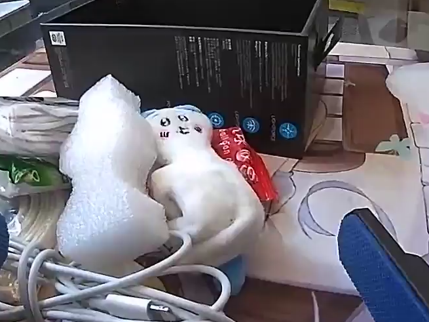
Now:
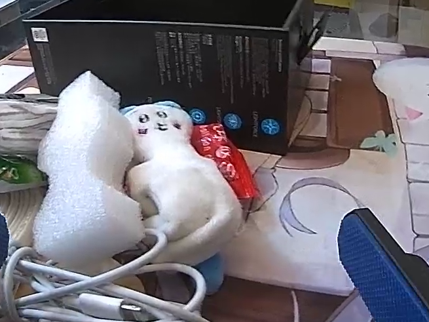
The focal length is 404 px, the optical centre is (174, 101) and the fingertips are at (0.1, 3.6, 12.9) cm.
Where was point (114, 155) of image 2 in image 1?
[137, 158]
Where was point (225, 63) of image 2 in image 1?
[245, 67]
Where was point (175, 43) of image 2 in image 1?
[194, 48]
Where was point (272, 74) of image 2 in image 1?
[291, 79]
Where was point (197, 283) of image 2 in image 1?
[221, 284]
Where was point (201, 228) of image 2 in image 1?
[225, 230]
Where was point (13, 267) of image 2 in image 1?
[36, 269]
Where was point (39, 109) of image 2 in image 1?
[60, 112]
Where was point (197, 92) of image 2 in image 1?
[216, 96]
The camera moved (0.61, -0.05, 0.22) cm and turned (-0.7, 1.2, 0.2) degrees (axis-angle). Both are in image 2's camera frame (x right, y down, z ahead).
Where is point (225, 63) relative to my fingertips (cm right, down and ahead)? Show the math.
Match in image 1: (245, 67)
Lens distortion: too large to triangulate
Estimated depth: about 20.4 cm
Right of the camera = (x - centre x) * depth / focal length = (225 - 174) * 20.4 / 404 = 2.6 cm
Down from the camera = (y - centre y) * depth / focal length = (63 - 101) * 20.4 / 404 = -1.9 cm
From the fingertips = (right, down, depth) - fingertips = (2.6, -1.9, 20.4) - (0.1, 3.6, 12.9) = (2.5, -5.5, 7.5) cm
Between the fingers? no
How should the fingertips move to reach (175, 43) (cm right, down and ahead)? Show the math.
Match in image 1: (194, 48)
Lens distortion: too large to triangulate
Estimated depth: about 21.0 cm
Right of the camera = (x - centre x) * depth / focal length = (175 - 174) * 21.0 / 404 = 0.1 cm
Down from the camera = (y - centre y) * depth / focal length = (43 - 101) * 21.0 / 404 = -3.0 cm
From the fingertips = (right, down, depth) - fingertips = (0.1, -3.0, 21.0) - (0.1, 3.6, 12.9) = (0.0, -6.6, 8.1) cm
Between the fingers? no
